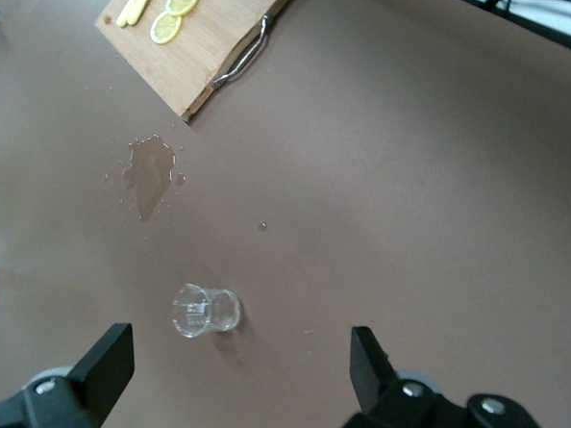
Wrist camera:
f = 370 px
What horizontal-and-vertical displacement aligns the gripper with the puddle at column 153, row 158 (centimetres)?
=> 15.2 cm left, 7.5 cm up.
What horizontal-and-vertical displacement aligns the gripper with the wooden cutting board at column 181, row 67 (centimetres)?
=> 11.0 cm left, 20.1 cm up.
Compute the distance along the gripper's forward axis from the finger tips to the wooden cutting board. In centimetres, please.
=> 38.4 cm.
